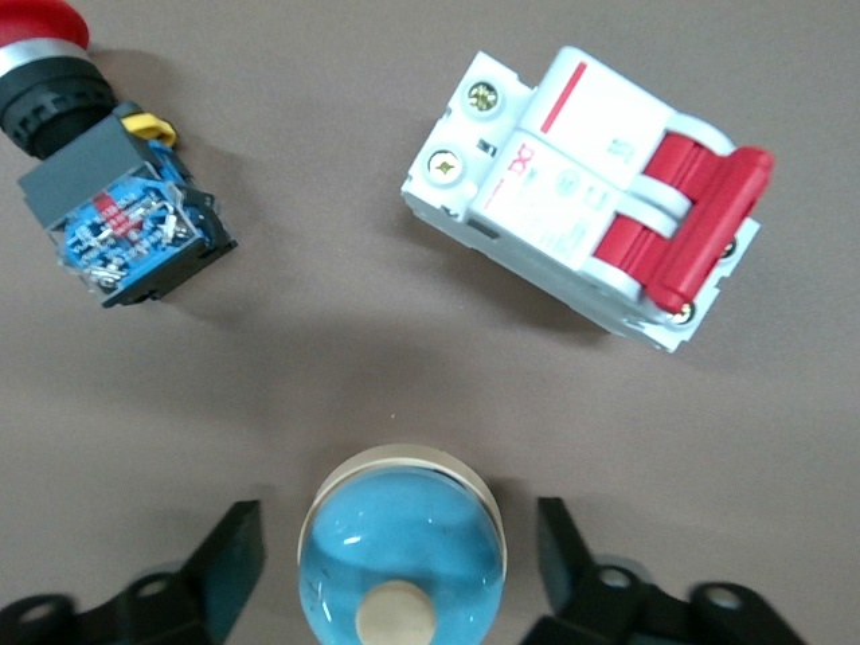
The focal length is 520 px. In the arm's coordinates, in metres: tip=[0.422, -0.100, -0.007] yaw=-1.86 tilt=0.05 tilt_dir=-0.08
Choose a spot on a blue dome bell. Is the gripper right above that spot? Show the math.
Blue dome bell: at (401, 554)
Spot straight below the gripper: (398, 513)
Offset right in the image ≈ 0.003 m
Offset up in the image ≈ 0.002 m
Image right, in the arm's axes = (cos(yaw), sin(yaw)) = (cos(-1.86), sin(-1.86)) = (-0.285, -0.958)
Image up, in the arm's axes = (-sin(yaw), cos(yaw)) = (0.958, -0.285)
Move = offset right · image right + offset up · image up = 0.003 · (-0.285, -0.958) + 0.002 · (0.958, -0.285) = (0.001, -0.003) m
Goal = tip + move = (0.422, -0.100) + (0.001, -0.003) = (0.423, -0.103) m
Length of the move = √(0.001² + (-0.003)²) = 0.003 m
Lined up (within 0.02 m)? 0.003 < 0.02, so yes
